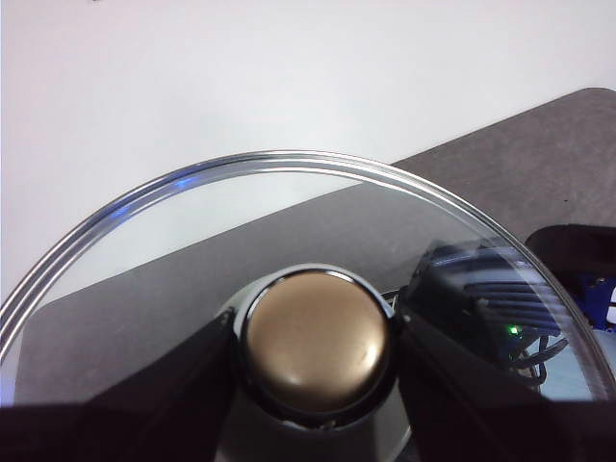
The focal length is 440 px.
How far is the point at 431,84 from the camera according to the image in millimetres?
929

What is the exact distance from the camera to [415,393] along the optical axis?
4.40 inches

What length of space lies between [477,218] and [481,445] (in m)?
0.143

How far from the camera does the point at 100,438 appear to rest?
2.53 inches

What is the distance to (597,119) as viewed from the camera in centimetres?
101.9

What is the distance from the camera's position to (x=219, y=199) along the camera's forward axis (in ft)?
2.316

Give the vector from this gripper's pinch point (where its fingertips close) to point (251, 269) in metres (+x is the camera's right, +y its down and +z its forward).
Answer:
(-0.096, 0.031, 0.531)

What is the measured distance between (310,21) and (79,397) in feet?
2.201

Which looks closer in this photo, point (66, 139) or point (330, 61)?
point (66, 139)

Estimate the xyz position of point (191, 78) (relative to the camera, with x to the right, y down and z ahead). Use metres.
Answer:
(-0.207, -0.257, 0.734)

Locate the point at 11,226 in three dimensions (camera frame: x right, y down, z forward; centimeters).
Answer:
(-52.9, -0.9, 76.3)

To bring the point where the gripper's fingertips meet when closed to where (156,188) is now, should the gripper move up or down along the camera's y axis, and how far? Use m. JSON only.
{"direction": "up", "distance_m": 0.046}

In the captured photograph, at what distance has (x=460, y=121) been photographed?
1027 millimetres

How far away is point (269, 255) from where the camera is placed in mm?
676

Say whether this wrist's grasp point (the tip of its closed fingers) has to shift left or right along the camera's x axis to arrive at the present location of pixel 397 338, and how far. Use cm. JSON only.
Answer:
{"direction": "right", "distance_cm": 2.3}

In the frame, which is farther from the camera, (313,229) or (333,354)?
(313,229)

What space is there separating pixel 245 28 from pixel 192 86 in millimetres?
131

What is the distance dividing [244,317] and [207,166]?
0.103 meters

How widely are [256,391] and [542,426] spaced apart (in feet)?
0.208

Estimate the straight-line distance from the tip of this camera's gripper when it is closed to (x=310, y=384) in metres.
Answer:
0.031

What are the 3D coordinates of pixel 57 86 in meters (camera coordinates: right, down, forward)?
(-0.390, -0.220, 0.664)

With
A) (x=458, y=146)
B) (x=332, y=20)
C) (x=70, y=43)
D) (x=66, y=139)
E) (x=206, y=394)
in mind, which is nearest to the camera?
(x=206, y=394)

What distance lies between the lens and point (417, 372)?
4.33 inches

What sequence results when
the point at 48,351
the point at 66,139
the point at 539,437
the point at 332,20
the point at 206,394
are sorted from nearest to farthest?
the point at 539,437 < the point at 206,394 < the point at 48,351 < the point at 66,139 < the point at 332,20

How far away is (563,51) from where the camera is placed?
3.314 ft

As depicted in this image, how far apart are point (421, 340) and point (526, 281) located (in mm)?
133
